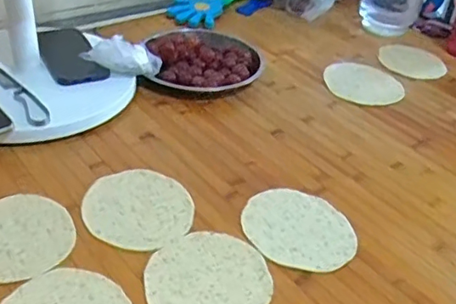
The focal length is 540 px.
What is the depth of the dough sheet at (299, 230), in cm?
64.5
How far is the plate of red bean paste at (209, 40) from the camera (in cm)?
94.1
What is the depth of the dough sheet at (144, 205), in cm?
64.7
